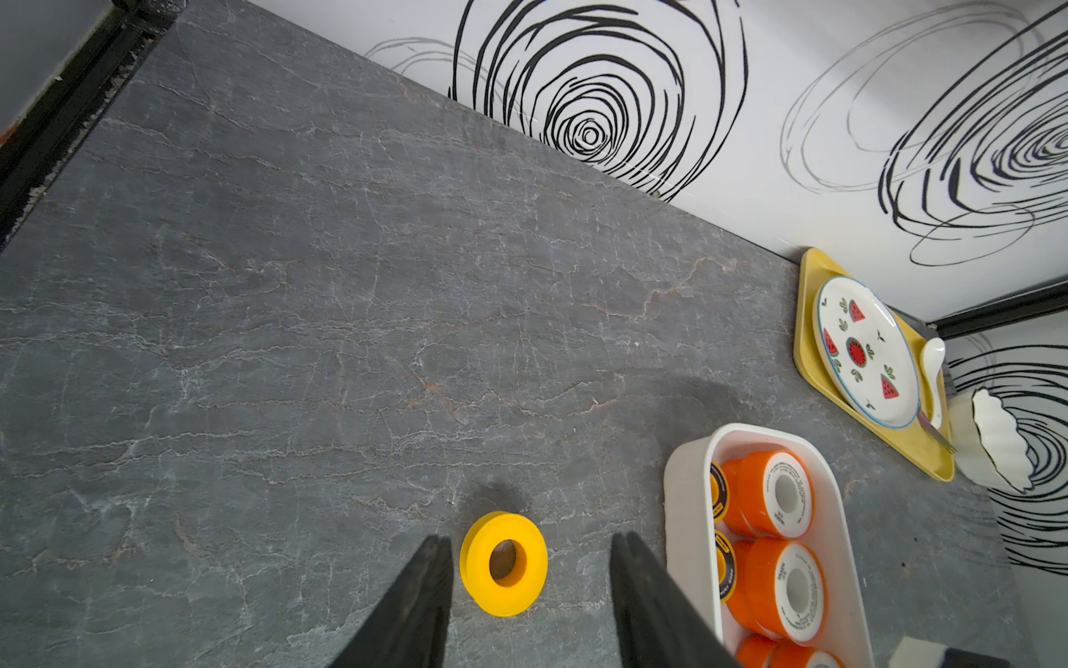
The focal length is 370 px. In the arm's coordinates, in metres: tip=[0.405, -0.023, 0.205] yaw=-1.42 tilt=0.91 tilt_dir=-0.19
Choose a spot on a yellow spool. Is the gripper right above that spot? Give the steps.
Yellow spool: pixel (502, 597)
Spot straight below the gripper: (420, 515)
Gap right in the picture ≈ 0.054 m
Gap up in the picture ≈ -0.047 m
Picture right, in the arm's axes = (cos(yaw), sin(yaw)) = (cos(-1.42), sin(-1.42)) = (0.150, -0.989)
Picture up, in the arm's axes = (-sin(yaw), cos(yaw)) = (0.989, 0.150)
Move = gap right · picture right + gap up · picture up = 0.054 · (0.150, -0.989) + (-0.047) · (0.989, 0.150) = (-0.038, -0.060) m
Goal = tip + move = (0.405, -0.023) + (-0.038, -0.060) = (0.367, -0.083) m
Length of the move = √((-0.038)² + (-0.060)²) = 0.071 m
Lined up (within 0.02 m)? 0.071 ≥ 0.02, so no
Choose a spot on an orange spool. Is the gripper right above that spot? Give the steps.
Orange spool: pixel (784, 585)
Spot straight below the gripper: (420, 515)
Gap right in the picture ≈ 0.288 m
Gap up in the picture ≈ -0.055 m
Picture right, in the arm's axes = (cos(yaw), sin(yaw)) = (cos(-1.42), sin(-1.42)) = (0.150, -0.989)
Picture up, in the arm's axes = (-sin(yaw), cos(yaw)) = (0.989, 0.150)
Move = gap right · picture right + gap up · picture up = 0.288 · (0.150, -0.989) + (-0.055) · (0.989, 0.150) = (-0.011, -0.293) m
Goal = tip + move = (0.405, -0.023) + (-0.011, -0.293) = (0.394, -0.316) m
Length of the move = √((-0.011)² + (-0.293)²) = 0.293 m
Lined up (within 0.02 m)? 0.293 ≥ 0.02, so no
